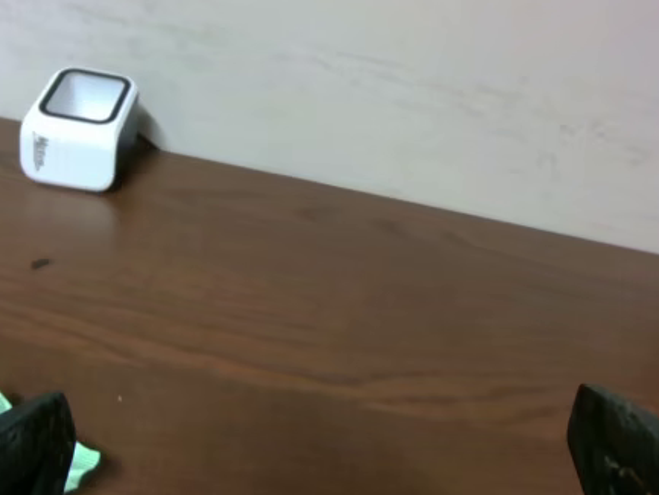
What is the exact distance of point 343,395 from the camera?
32.7 centimetres

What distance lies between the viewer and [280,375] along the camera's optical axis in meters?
0.33

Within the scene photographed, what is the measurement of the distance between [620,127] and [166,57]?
52.8cm

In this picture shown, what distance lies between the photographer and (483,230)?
606mm

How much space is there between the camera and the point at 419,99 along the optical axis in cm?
57.0

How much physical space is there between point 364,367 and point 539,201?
1.291 ft

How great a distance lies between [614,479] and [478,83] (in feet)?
1.77

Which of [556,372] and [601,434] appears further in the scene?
[556,372]

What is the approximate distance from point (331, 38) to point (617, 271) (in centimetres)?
42.5

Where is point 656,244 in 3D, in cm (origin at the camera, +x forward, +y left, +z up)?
(65.8, -42.8, 0.4)

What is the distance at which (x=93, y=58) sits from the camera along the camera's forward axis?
0.55m

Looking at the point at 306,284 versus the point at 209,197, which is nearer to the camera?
the point at 306,284

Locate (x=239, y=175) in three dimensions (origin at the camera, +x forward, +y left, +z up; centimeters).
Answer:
(58.8, 10.8, 8.5)

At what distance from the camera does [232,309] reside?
1.230 ft

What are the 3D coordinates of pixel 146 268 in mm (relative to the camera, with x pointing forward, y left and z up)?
(394, 148, -17)

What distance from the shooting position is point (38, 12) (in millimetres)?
531

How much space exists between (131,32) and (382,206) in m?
0.35

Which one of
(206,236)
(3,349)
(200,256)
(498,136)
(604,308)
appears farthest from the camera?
(498,136)

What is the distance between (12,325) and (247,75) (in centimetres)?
36.7

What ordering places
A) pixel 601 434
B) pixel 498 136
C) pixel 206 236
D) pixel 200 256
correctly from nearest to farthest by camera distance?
pixel 601 434 < pixel 200 256 < pixel 206 236 < pixel 498 136

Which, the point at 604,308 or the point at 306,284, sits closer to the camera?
the point at 306,284

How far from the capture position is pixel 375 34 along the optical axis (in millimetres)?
537

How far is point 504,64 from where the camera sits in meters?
0.55
